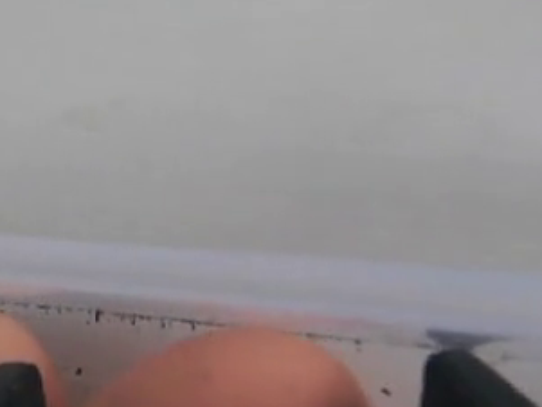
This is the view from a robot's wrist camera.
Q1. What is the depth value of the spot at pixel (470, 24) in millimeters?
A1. 164

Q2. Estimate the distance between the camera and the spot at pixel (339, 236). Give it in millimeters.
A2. 163

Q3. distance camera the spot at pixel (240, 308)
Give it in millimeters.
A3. 166

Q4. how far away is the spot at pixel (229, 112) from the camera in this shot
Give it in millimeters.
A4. 176

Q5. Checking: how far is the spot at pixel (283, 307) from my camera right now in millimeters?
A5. 163

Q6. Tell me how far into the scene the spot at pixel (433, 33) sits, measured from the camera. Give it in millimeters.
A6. 166

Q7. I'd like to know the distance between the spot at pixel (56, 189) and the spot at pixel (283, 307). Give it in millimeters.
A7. 56

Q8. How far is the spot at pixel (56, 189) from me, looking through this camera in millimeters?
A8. 185

